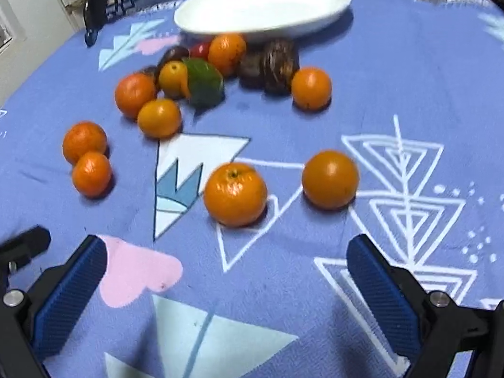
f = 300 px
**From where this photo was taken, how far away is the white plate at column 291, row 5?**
It's about 40.1 centimetres away.

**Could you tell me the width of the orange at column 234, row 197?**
Close to 3.9 centimetres.

